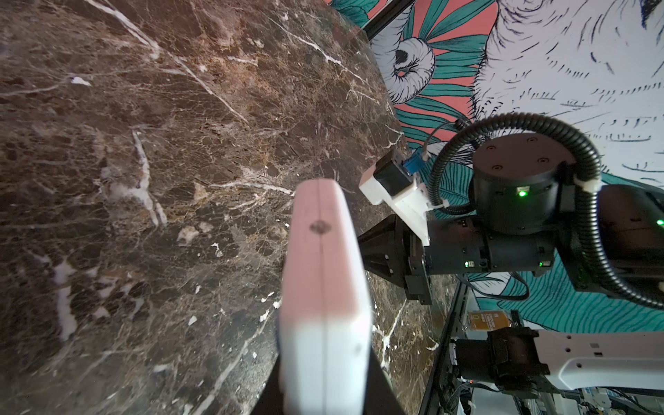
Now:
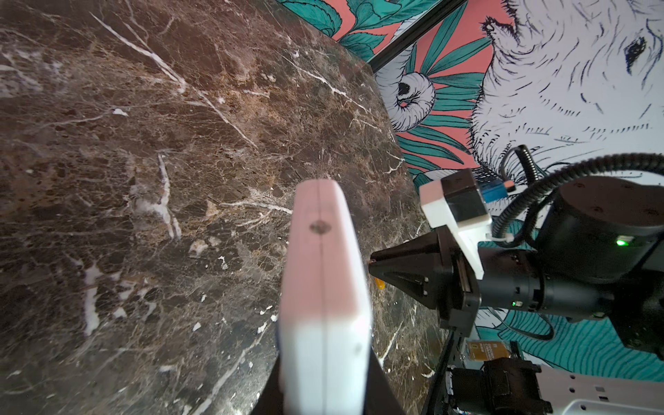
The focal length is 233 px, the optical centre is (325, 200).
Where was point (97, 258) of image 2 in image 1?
[67, 253]
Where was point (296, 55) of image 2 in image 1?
[285, 18]
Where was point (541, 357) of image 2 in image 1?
[539, 323]
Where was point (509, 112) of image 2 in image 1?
[514, 77]
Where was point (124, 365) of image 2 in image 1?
[111, 369]
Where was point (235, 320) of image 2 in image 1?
[234, 310]
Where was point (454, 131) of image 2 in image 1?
[455, 101]
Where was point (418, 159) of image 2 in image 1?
[417, 132]
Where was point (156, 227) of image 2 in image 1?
[136, 215]
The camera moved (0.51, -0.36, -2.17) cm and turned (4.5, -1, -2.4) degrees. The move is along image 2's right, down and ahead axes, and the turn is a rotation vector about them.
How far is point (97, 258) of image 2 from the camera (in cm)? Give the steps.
In image 1: (67, 253)
Lens distortion: small
With the camera's turn undone = (67, 253) rotated by (-4.5, 1, 2.4) degrees = (69, 261)
Parallax in x = 69 - 97 = -28 px
Pixels from centre = 69 - 325 = -256 px
Depth = (focal length · move right - pixels from centre · move ahead) / parallax = (233 · 0.51 - (-256) · (-2.17)) / (-28) = (118.83 - 555.52) / (-28) = -436.69 / (-28) = 15.6 cm
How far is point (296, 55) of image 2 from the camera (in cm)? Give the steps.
In image 1: (285, 18)
Lens distortion: small, but non-square pixels can throw off triangulation
Depth by eye ≈ 42.0 cm
